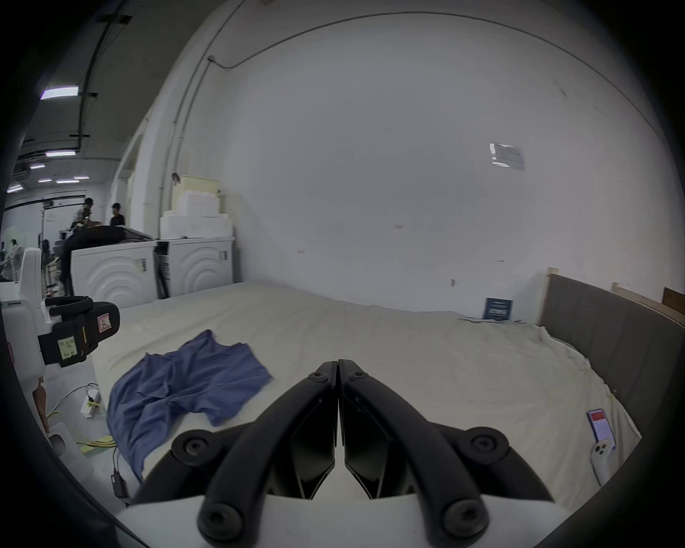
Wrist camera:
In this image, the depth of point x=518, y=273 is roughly 869 mm.
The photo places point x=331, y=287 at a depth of 1311 mm.
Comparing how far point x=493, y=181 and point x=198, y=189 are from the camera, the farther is point x=198, y=189.
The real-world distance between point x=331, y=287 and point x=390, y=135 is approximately 1041 mm.
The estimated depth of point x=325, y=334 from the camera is 739 mm.
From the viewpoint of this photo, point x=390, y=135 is 1027 mm away.
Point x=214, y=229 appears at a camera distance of 1311 mm.
